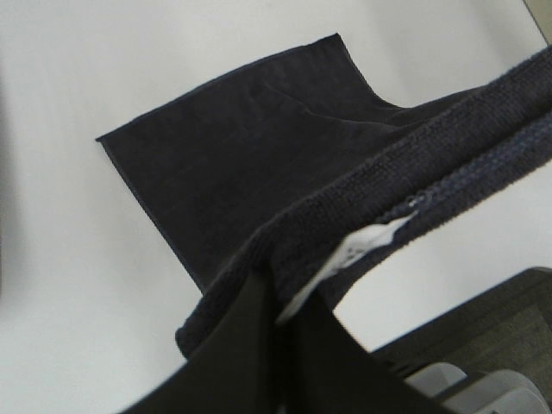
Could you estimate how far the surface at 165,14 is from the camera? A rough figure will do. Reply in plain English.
Relative to the camera, the surface at 165,14 sits at a depth of 0.53 m.
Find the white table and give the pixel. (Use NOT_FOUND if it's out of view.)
60,259
